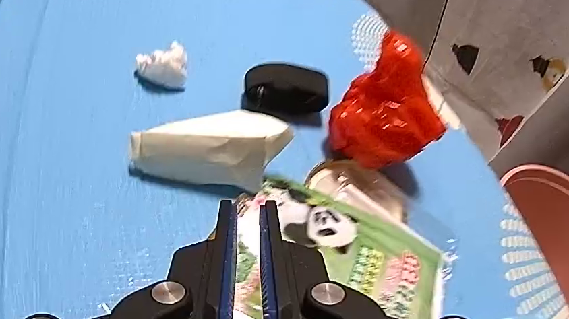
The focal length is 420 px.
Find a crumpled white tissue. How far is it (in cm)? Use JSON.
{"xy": [164, 66], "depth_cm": 32.3}
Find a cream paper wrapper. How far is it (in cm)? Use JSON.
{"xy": [210, 150], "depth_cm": 25.0}
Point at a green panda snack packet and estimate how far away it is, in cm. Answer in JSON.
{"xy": [358, 256], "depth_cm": 20.0}
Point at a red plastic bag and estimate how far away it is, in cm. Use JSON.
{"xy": [385, 112], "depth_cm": 26.5}
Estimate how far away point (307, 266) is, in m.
0.088
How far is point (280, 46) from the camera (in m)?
0.416
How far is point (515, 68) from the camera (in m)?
0.596
